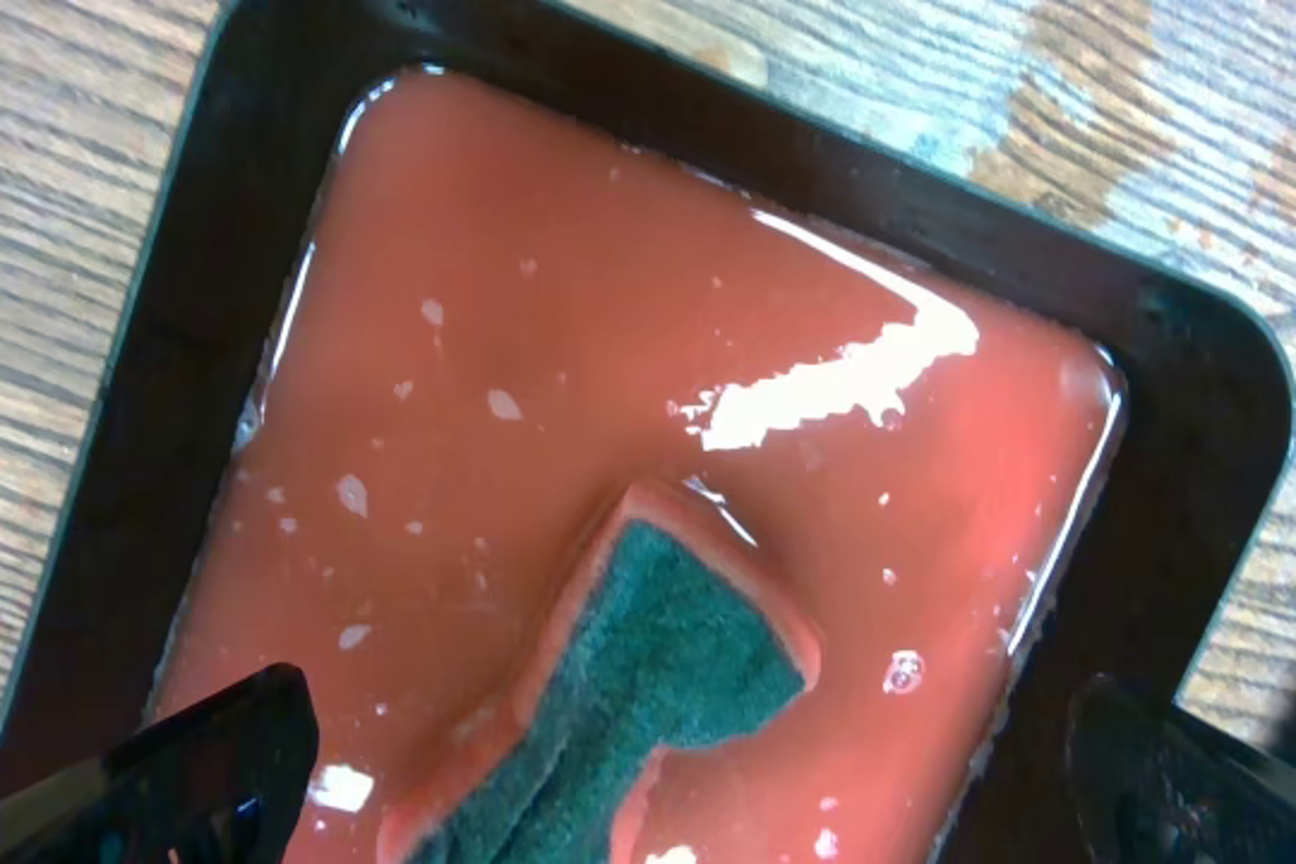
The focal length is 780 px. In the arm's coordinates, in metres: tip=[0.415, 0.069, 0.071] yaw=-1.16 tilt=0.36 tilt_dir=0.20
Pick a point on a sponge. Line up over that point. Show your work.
Sponge: pixel (678, 644)
Spot straight below the gripper: (668, 598)
Error right in the image ≈ 0.002 m
Error up in the image ≈ -0.008 m
Image right, in the arm's axes = (cos(yaw), sin(yaw)) = (cos(-1.16), sin(-1.16)) = (0.399, -0.917)
Image up, in the arm's axes = (-sin(yaw), cos(yaw)) = (0.917, 0.399)
Move = error right · image right + error up · image up = 0.002 · (0.399, -0.917) + (-0.008) · (0.917, 0.399) = (-0.007, -0.005) m
New position = tip + move = (0.415, 0.069) + (-0.007, -0.005) = (0.408, 0.064) m
Distance to move = √((-0.007)² + (-0.005)²) = 0.009 m
Lined up already (within 0.02 m)? 0.009 < 0.02, so yes
